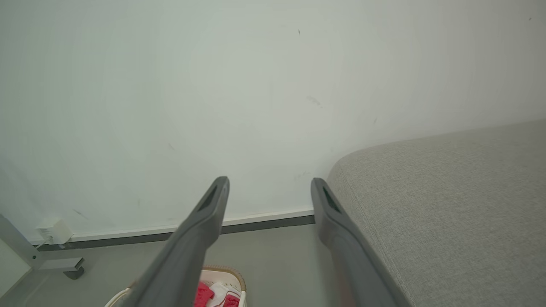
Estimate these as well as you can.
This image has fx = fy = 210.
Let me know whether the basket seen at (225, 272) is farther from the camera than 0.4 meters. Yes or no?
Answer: yes
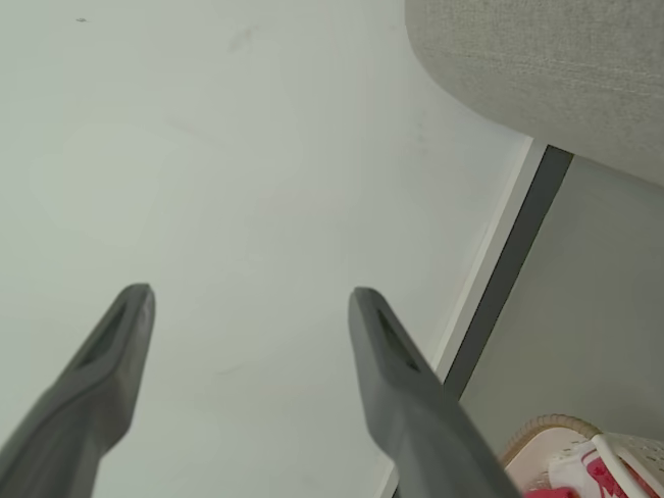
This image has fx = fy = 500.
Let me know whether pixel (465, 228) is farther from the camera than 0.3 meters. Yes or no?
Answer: yes
